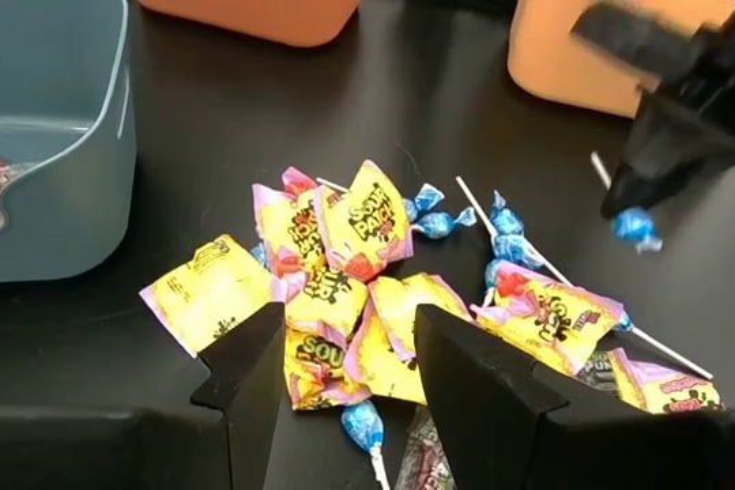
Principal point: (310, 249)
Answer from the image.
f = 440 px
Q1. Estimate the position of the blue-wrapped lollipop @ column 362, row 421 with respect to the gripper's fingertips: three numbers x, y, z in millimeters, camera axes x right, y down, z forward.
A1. (19, 75, 132)

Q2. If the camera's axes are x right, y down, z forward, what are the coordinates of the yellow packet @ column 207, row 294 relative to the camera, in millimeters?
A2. (-65, 29, 281)

